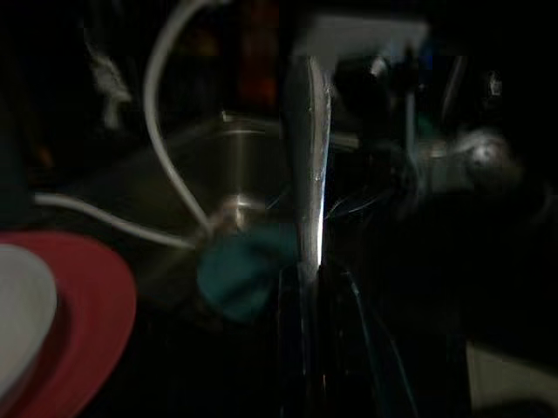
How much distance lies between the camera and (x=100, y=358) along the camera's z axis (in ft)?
0.67

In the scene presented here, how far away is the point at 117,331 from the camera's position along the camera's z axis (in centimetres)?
22.0

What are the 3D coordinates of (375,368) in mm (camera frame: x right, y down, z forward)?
(18, 30, 66)

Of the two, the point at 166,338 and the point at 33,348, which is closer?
the point at 33,348

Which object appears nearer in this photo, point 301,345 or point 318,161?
point 301,345

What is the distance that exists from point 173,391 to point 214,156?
0.48m

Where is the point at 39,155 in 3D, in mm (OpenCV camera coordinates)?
(-280, -61, 413)

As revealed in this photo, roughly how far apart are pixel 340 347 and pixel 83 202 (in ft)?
1.38

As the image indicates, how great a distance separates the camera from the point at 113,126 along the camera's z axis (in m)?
0.50

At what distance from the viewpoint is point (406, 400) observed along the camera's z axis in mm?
62

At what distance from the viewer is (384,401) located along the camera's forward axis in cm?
6.2

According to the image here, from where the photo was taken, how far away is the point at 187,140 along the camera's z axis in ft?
1.94

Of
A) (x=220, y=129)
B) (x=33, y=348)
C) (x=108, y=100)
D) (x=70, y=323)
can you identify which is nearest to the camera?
(x=33, y=348)

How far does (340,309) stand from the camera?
78 millimetres

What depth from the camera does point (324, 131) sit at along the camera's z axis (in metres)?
0.12

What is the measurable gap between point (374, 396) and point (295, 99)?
9.2 centimetres

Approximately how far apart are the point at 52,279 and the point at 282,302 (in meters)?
0.18

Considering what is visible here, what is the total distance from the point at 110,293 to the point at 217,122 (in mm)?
466

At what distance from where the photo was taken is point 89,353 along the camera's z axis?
0.691ft

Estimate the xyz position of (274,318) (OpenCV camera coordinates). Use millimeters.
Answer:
(-1, 24, 76)

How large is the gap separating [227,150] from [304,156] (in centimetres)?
56.8

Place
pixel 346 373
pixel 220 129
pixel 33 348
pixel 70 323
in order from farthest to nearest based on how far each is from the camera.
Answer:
pixel 220 129, pixel 70 323, pixel 33 348, pixel 346 373

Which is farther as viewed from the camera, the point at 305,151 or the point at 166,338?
the point at 166,338
